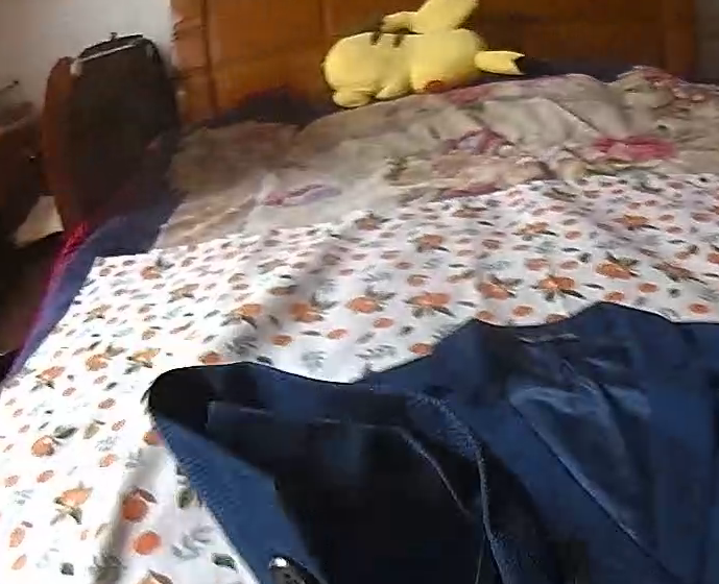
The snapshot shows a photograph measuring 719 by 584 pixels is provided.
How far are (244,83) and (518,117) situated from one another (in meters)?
0.783

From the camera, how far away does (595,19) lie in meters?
1.621

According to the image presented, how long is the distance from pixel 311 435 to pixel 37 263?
1.355 metres

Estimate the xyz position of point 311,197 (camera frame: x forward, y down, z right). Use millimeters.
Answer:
(1122, -165, -88)

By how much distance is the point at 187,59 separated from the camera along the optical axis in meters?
1.704

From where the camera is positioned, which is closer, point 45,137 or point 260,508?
point 260,508

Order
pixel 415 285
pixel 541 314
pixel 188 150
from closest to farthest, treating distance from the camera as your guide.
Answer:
pixel 541 314, pixel 415 285, pixel 188 150

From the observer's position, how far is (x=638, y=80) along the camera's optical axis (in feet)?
4.714

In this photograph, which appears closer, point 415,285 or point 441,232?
point 415,285

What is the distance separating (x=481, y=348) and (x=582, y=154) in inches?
28.53

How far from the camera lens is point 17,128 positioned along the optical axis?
160.8 centimetres

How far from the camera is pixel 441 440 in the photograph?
0.166m

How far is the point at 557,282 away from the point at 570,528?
1.192 feet

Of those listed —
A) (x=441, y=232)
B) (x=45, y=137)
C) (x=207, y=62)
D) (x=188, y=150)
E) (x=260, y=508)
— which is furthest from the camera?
(x=207, y=62)

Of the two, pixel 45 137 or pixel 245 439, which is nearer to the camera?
pixel 245 439

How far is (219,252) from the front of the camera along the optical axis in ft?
3.161

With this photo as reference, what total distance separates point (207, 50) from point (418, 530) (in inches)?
69.89

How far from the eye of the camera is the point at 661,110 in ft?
4.313

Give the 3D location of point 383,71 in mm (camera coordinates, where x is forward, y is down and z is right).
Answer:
(1511, -537, 35)

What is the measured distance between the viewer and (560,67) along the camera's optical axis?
1559mm

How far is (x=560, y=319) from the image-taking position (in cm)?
60.3

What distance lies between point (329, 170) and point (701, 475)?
101.0 cm

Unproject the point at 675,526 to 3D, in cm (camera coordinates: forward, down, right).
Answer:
(33.8, 14.2, 18.9)
